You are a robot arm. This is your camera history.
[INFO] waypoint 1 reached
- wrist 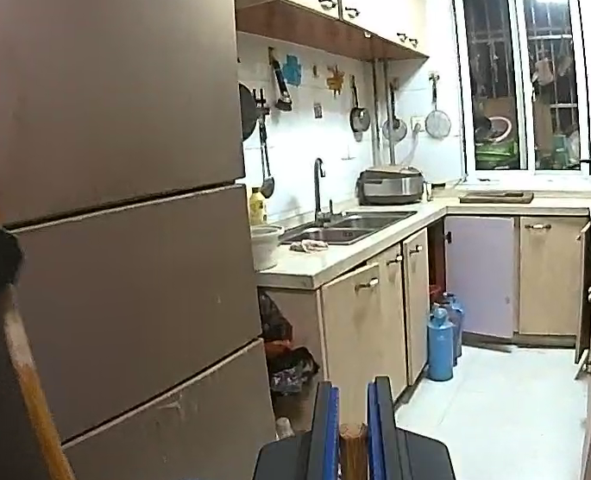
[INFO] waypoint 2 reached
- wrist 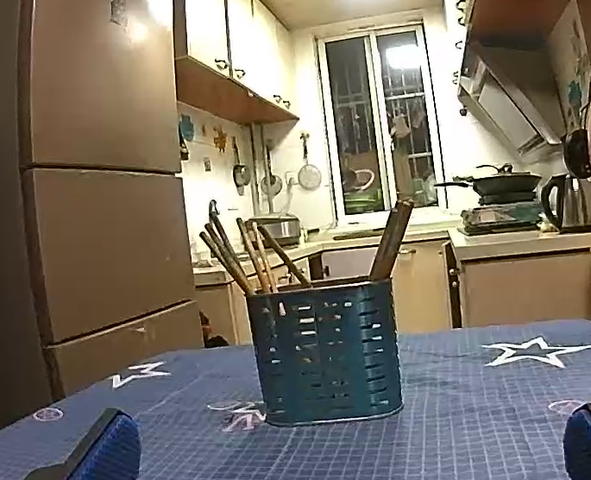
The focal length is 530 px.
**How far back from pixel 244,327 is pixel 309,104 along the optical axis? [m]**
1.74 meters

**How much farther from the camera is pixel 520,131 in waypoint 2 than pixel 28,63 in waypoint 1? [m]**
1.78 meters

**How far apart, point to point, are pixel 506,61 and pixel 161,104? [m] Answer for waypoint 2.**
1.55 meters

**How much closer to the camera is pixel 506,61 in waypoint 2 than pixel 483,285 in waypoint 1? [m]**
0.57 meters

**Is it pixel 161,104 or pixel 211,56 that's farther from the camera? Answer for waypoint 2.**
pixel 211,56

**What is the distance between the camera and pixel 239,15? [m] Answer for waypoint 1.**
1.82 meters

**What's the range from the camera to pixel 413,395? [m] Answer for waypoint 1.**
2.35 meters

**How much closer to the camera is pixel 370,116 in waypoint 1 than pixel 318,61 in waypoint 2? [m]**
0.58 meters

